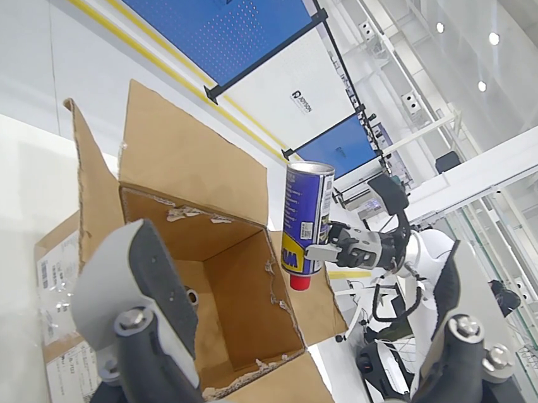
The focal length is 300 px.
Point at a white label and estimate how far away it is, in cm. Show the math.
Pixel: (57, 270)
Edge pixels: (57, 245), (57, 339)
Apparent size = 339 − 245 = 94 px
Physical size ≈ 10.4 cm
Depth = focal length × physical size ÷ apparent size = 300 × 10.4 ÷ 94 = 33.2 cm
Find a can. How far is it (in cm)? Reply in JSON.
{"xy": [309, 181], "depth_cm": 38.7}
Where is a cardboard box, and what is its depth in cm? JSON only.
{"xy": [183, 177], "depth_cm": 38.7}
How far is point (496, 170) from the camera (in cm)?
570.4
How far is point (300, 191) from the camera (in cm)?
39.6
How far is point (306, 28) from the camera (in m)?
2.24
